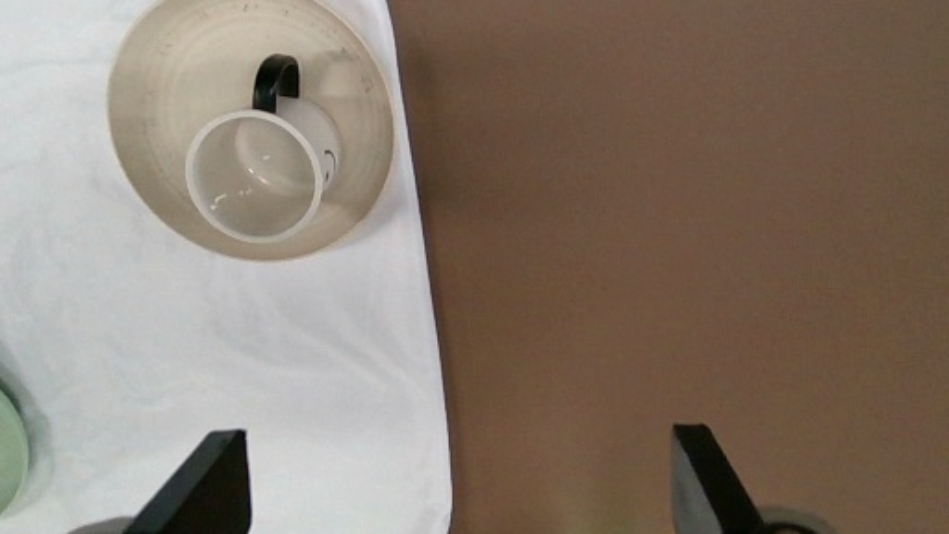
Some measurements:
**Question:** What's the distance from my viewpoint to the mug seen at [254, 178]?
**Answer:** Roughly 581 millimeters.

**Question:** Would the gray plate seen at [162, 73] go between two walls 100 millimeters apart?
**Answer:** No.

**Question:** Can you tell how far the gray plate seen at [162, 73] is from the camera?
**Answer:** Roughly 562 millimeters.

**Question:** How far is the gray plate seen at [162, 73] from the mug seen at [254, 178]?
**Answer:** Roughly 109 millimeters.

